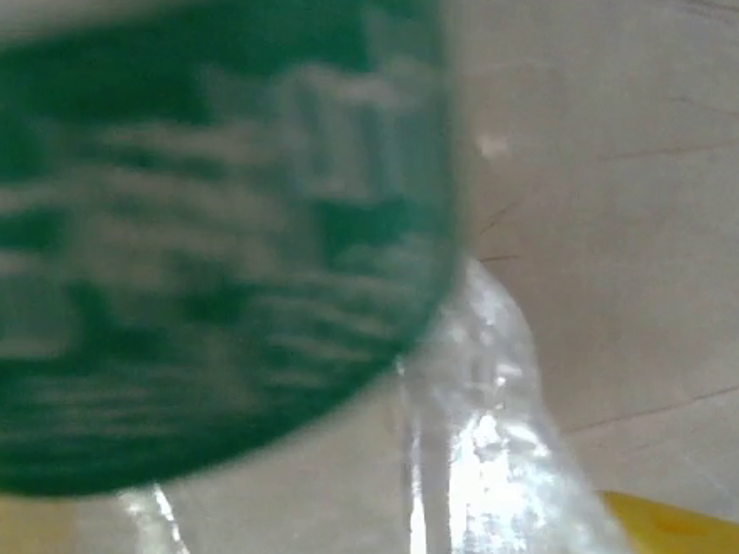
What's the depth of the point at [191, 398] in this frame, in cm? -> 8.2 centimeters
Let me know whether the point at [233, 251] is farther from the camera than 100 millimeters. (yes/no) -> no
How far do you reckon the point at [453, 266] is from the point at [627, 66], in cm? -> 3.0 centimeters
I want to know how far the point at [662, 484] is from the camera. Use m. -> 0.125 meters
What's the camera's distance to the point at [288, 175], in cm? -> 7.2 centimeters
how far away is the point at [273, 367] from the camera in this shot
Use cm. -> 8.4 centimeters
